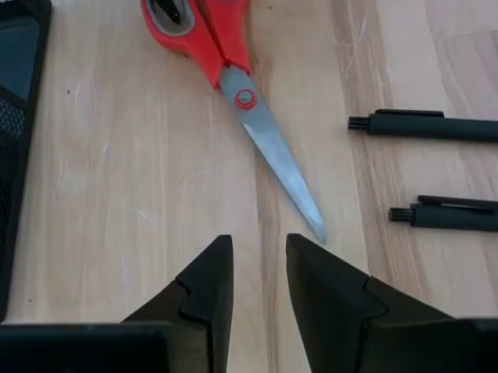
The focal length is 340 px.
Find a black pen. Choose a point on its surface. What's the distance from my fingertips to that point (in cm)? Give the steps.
Where the fingertips would meet: pixel (256, 246), depth: about 11.0 cm
Black pen: pixel (439, 212), depth: about 14.6 cm
Forward = object depth - fingertip depth = 14.6 - 11.0 = 3.6 cm
Right of the fingertips: about 8.2 cm
Down from the fingertips: about -0.8 cm
Total distance = sqrt(forward^2 + right^2 + down^2) = sqrt(3.6^2 + 8.2^2 + (-0.8)^2) = 9.0 cm
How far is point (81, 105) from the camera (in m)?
0.205
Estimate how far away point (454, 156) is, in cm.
15.5
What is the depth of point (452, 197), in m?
0.149
